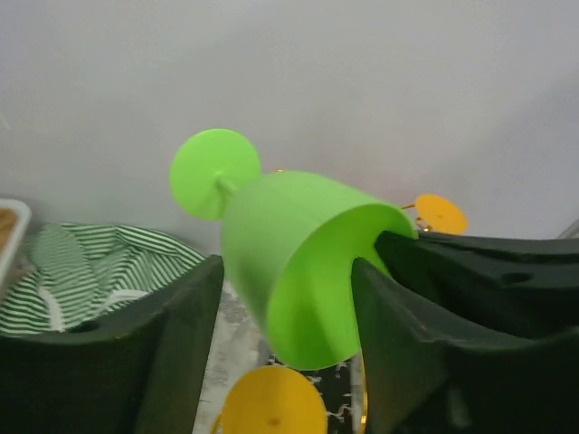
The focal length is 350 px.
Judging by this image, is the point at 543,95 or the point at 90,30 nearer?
the point at 90,30

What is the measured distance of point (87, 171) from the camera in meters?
0.553

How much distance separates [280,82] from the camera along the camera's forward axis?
450mm

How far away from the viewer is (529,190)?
1.928ft

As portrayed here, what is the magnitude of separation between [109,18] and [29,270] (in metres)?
0.433

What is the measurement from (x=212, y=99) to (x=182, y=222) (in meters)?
0.258

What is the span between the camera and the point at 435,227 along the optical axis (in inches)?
17.69

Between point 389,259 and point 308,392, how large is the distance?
14.9 cm

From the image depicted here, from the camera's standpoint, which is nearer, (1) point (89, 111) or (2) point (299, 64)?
(2) point (299, 64)

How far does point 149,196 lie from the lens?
59.5 centimetres

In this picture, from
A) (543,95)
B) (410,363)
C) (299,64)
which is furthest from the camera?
(543,95)

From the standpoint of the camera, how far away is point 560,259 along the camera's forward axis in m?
0.109

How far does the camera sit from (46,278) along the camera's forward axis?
22.62 inches

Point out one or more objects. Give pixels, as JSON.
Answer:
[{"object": "bright green wine glass", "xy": [289, 253]}]

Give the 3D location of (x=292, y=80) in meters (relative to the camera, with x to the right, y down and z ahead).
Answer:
(0.001, -0.181, 0.447)

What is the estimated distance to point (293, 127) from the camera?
49.7 centimetres

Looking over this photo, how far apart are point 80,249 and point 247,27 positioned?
0.479m

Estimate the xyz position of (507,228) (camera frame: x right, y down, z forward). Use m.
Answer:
(0.409, 0.012, 0.660)
